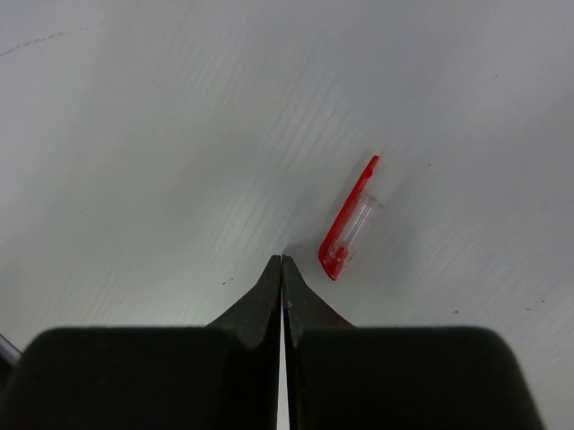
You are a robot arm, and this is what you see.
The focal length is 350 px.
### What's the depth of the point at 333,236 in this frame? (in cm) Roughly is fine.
15

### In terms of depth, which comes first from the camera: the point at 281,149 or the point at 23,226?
point at 281,149

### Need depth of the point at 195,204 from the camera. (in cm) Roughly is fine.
16

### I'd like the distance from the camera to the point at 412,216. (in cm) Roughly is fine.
14

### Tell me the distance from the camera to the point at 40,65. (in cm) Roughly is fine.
17

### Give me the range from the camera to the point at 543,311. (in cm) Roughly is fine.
13

